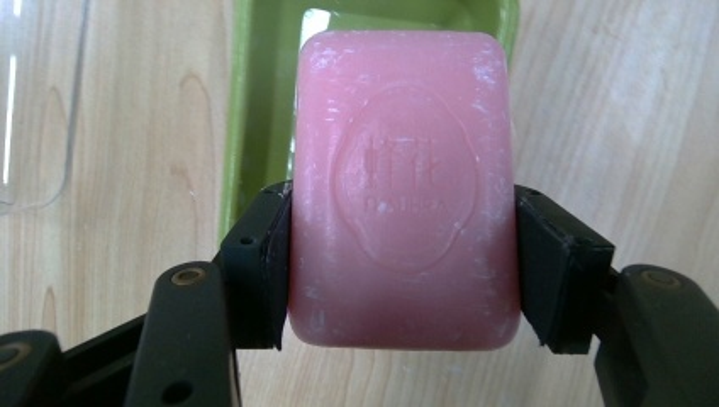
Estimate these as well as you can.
- Which way, left or right, should the pink soap bar at [402, 268] be dragged across the image to reach the green soap dish at [275, 22]?
= left
- Is the pink soap bar at [402, 268] narrow enough relative to a 100 mm gripper opening? Reply YES or NO.
= YES
- Down or up in the picture: which way must the pink soap bar at [402, 268] go to end up at the green soap dish at [275, 22]?
= up
- Would carrying the pink soap bar at [402, 268] to the green soap dish at [275, 22] move it farther from the camera or closer to the camera?
= farther
